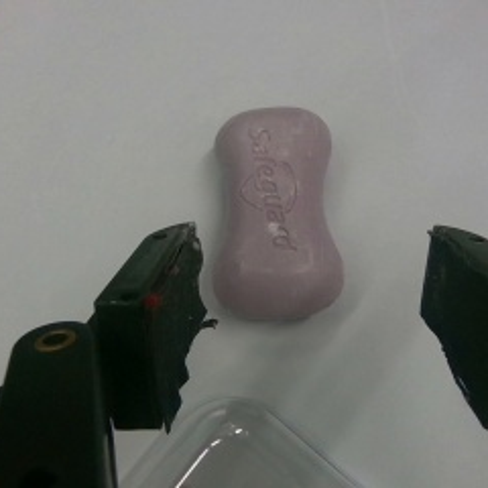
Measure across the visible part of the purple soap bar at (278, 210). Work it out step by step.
Physical size ≈ 8.9 cm
Edge pixels: (278, 108), (278, 318)
Size in the image = 318 − 108 = 210 px
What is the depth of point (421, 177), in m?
0.203
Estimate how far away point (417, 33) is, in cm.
23.6
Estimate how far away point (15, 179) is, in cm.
22.4
